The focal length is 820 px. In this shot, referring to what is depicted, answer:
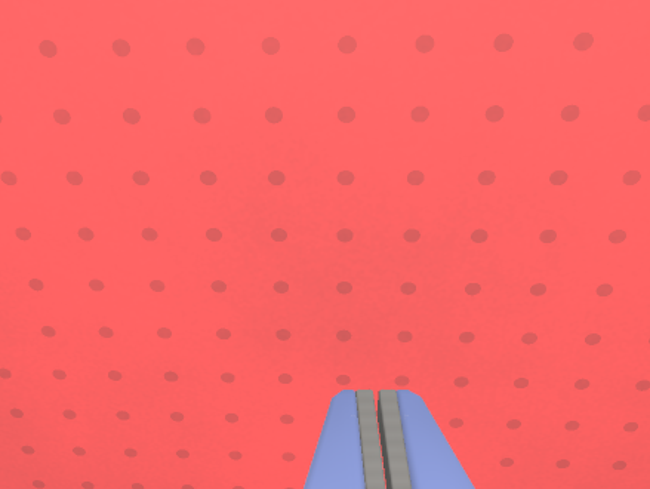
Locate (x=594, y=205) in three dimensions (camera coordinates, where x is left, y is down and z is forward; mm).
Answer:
(-35, -5, 109)

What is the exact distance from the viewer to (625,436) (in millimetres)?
133

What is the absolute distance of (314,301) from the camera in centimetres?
11.9

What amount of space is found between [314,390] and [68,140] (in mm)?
54

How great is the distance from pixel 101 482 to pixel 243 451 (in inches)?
1.08

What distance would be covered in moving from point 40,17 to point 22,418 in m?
0.07

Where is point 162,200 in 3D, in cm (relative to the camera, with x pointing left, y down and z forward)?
(2.2, -0.6, 11.0)

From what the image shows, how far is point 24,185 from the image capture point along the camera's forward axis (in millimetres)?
109

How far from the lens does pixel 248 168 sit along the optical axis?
10.7 centimetres

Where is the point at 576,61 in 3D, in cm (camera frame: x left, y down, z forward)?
(-2.9, -2.1, 9.8)

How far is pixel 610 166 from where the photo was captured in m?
0.11

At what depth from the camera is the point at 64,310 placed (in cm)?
12.1

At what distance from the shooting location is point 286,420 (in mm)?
133

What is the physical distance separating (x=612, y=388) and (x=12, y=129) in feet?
0.31

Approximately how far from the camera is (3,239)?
0.373 ft

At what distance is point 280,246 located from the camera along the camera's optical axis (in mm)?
114
